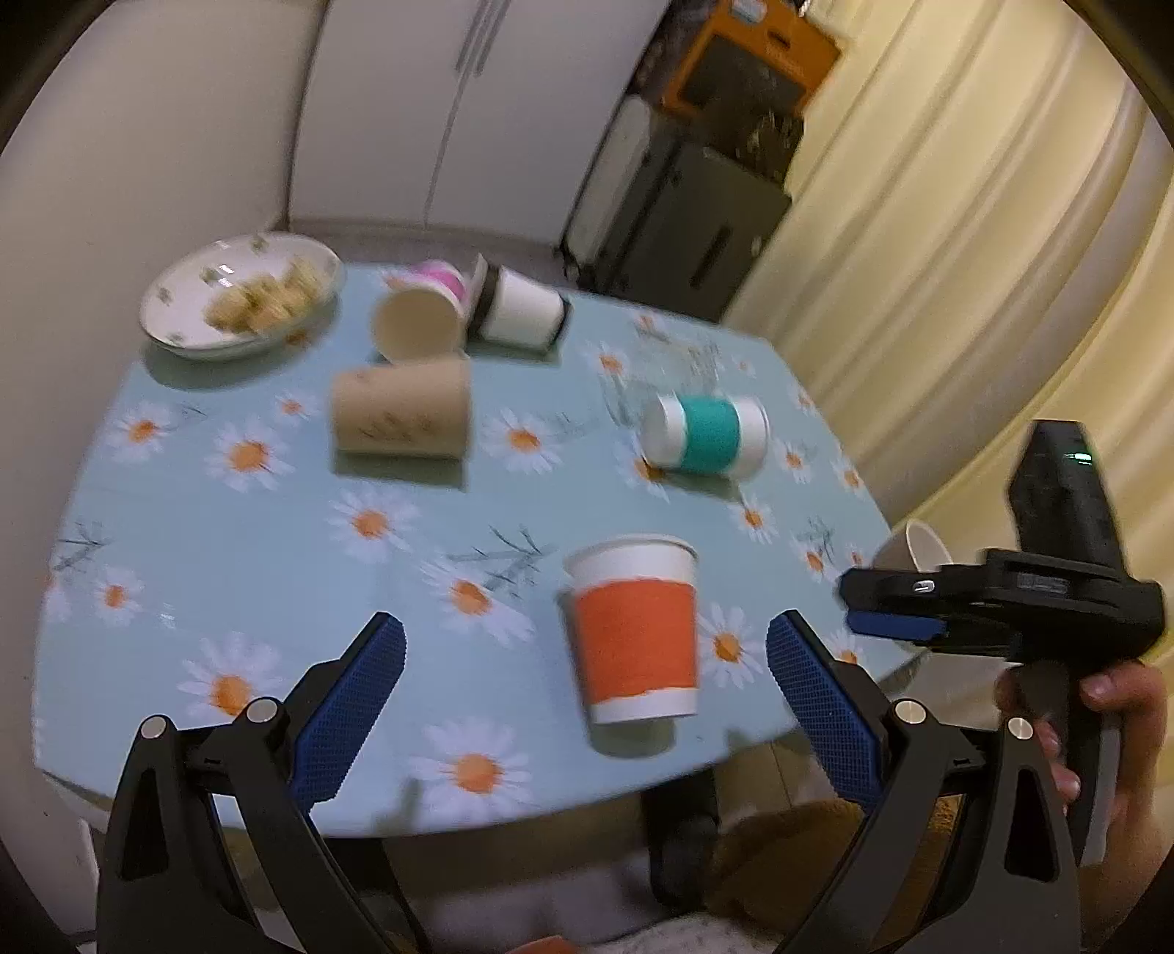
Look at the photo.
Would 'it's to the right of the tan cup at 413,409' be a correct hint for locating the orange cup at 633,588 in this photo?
yes
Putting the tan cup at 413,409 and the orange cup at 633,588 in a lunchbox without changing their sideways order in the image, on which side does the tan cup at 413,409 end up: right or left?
left
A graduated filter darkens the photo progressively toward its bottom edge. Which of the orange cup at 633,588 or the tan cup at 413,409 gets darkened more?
the orange cup
